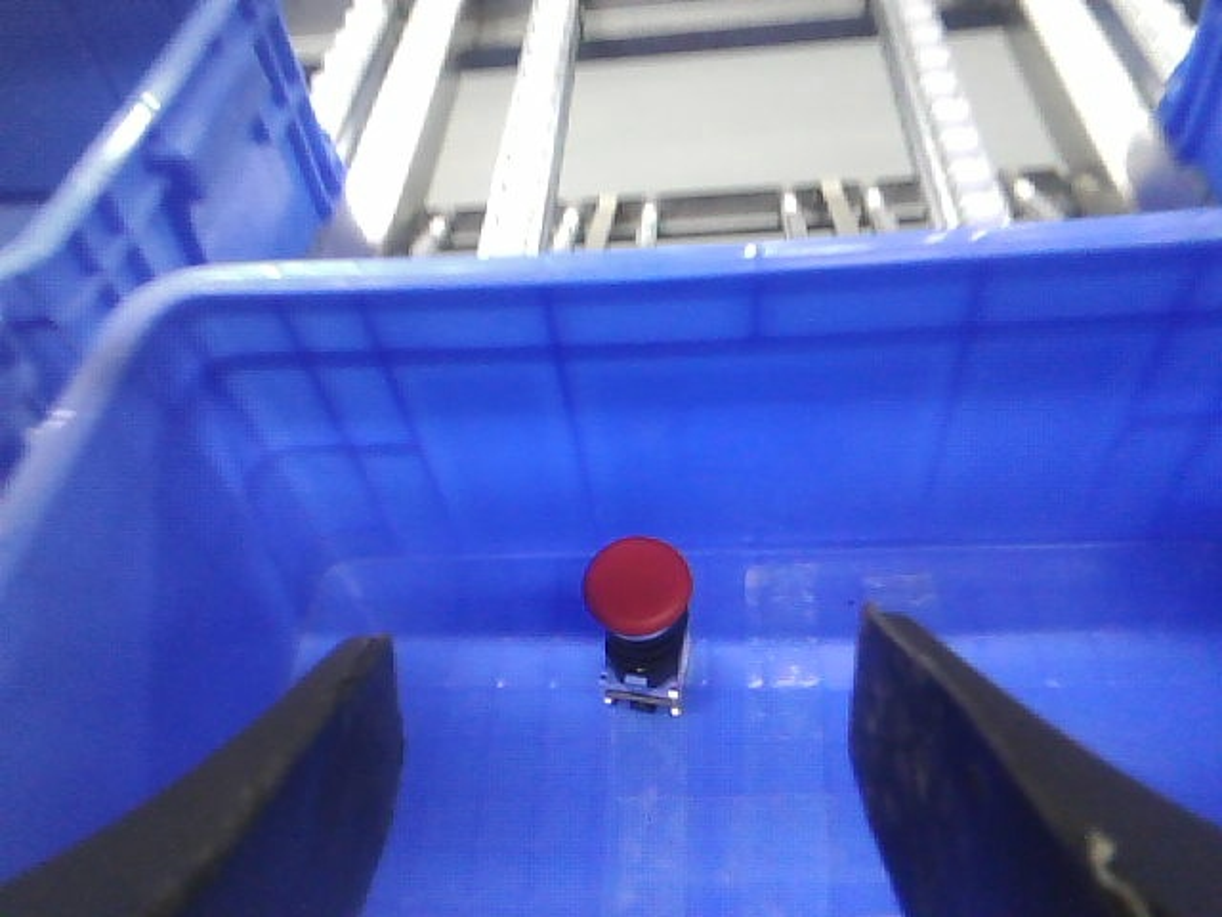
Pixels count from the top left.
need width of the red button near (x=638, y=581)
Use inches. Just about 1.5 inches.
